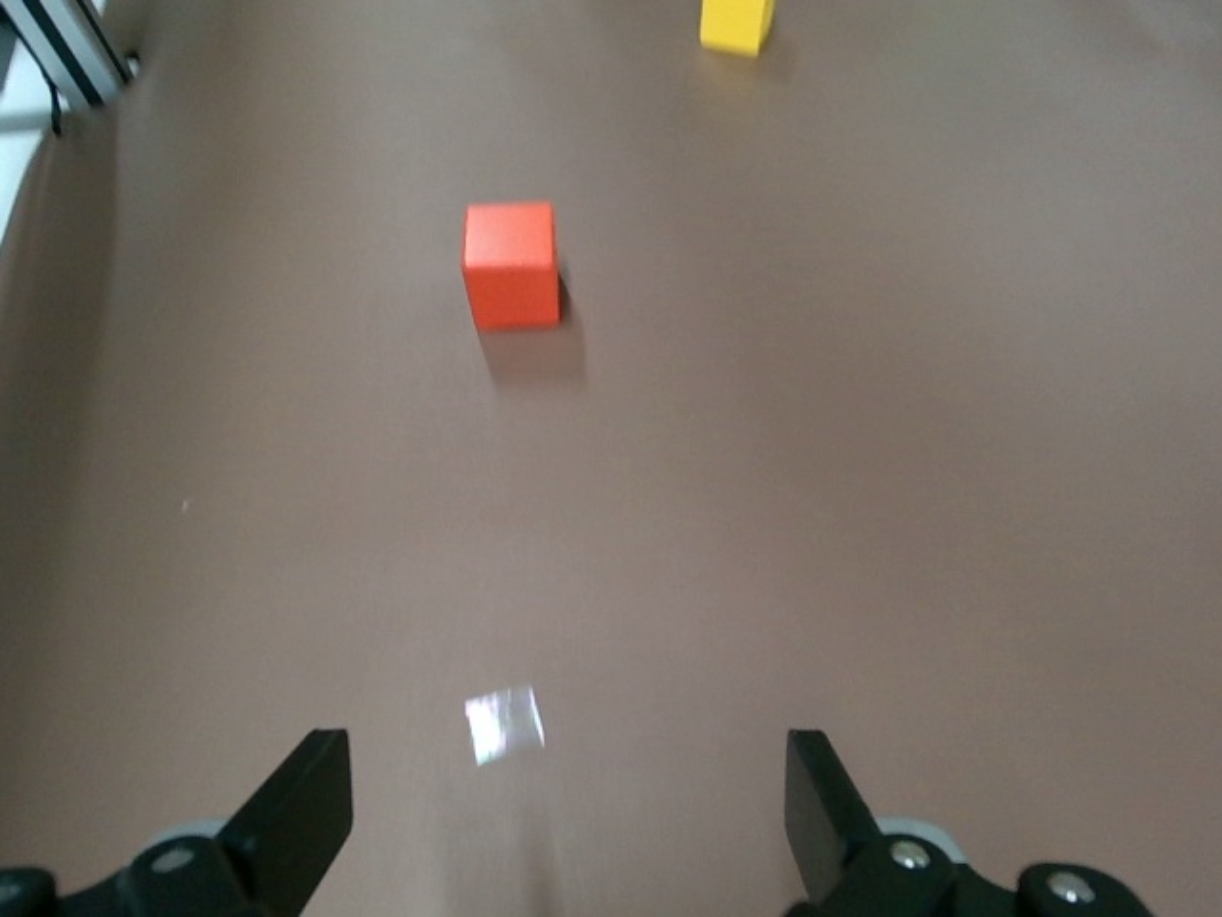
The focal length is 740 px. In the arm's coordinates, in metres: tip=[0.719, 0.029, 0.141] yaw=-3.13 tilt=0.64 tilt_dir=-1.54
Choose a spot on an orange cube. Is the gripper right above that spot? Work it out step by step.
Orange cube: at (510, 276)
Going straight down, the gripper lands at: (601, 822)
Gap right in the image ≈ -0.046 m
Gap up in the image ≈ 0.265 m
Image right, in the arm's axes = (cos(yaw), sin(yaw)) = (cos(-3.13), sin(-3.13)) = (-1.000, -0.012)
Image up, in the arm's axes = (-sin(yaw), cos(yaw)) = (0.012, -1.000)
Move = gap right * image right + gap up * image up = -0.046 * (-1.000, -0.012) + 0.265 * (0.012, -1.000) = (0.049, -0.264) m
Target = tip + move = (0.719, 0.029) + (0.049, -0.264) = (0.768, -0.235) m
Length of the move = sqrt(0.049^2 + (-0.264)^2) = 0.269 m
Lined up (within 0.02 m)? 0.269 >= 0.02, so no
